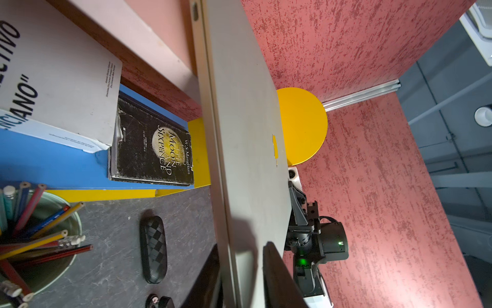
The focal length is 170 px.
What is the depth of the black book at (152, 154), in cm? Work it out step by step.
Real size ~ 16.0 cm
Endpoints: (150, 183), (156, 111)
Size in the image = sqrt((156 - 150)**2 + (183 - 111)**2) = 72 px
Distance = focal length * real size / size in the image = 170 * 16.0 / 72 = 37.8 cm
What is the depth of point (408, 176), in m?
0.704
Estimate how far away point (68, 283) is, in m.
0.321
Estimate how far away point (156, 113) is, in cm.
41.3
